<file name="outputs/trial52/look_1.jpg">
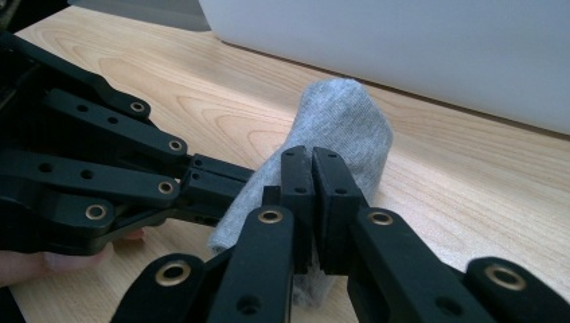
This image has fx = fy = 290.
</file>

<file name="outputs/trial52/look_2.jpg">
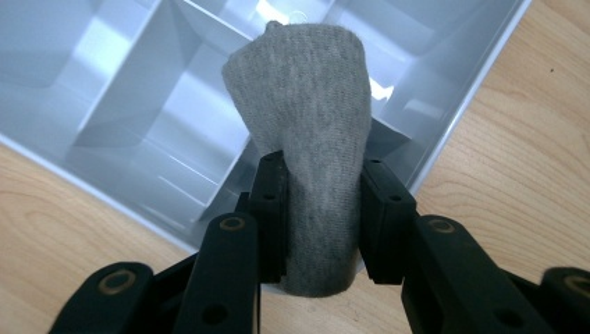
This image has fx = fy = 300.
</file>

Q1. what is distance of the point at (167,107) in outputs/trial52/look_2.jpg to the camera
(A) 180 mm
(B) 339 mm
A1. A

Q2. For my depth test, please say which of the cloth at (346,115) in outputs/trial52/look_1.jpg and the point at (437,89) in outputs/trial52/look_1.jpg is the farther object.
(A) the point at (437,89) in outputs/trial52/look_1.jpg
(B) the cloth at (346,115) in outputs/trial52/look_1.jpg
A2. A

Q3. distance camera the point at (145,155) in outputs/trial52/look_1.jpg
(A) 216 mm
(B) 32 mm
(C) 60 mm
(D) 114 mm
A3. D

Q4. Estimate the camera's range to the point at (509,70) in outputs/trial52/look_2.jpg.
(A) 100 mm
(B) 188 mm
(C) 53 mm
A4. B

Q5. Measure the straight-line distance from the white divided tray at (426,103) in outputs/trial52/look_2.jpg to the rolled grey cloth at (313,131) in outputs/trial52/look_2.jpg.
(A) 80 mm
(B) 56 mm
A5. A

